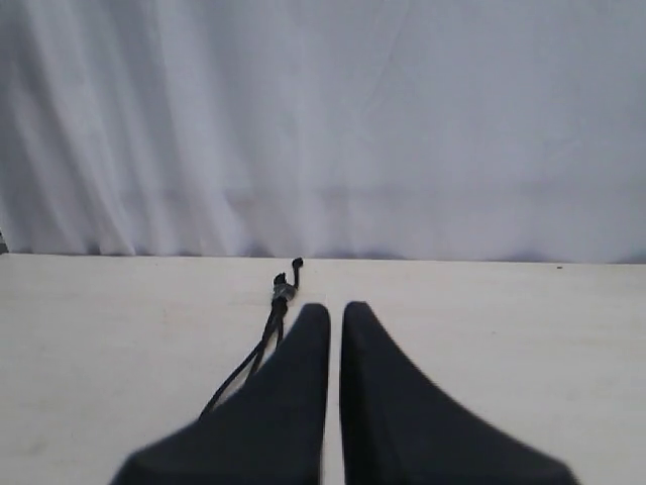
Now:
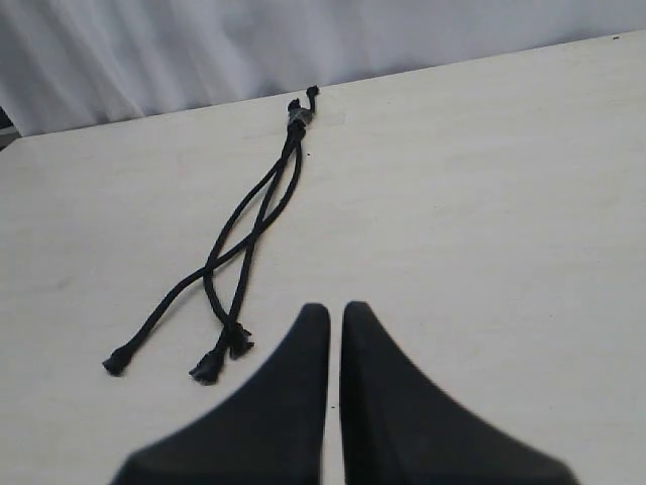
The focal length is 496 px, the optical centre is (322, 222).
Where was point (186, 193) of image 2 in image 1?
[168, 358]
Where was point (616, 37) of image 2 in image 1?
[559, 267]
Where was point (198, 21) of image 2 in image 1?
[204, 187]
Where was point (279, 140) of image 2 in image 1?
[261, 313]
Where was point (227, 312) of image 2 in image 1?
out of view
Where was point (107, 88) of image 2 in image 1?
[105, 225]
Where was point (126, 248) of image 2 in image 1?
[103, 416]
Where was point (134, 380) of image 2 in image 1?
out of view
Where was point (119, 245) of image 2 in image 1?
[96, 410]
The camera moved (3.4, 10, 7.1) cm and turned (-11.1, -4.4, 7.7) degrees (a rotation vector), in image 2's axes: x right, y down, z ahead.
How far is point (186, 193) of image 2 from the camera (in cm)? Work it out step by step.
Match in image 1: (168, 358)
Lens distortion: small
With the camera's turn undone = (168, 358) rotated by (11.1, 4.4, -7.7) degrees = (226, 273)
Shift in y = 273 - 193 = 80 px
Pixels from centre = 273 - 222 = 51 px
Depth = (focal length * move down - pixels from centre * move ahead) / shift = (496 * 10 - 51 * 7.1) / 80 = (4960 - 362.1) / 80 = 4597.9 / 80 = 57.5 cm
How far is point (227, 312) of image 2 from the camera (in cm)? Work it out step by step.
Match in image 1: out of view, so can't triangulate
Depth by eye ≈ 40.4 cm
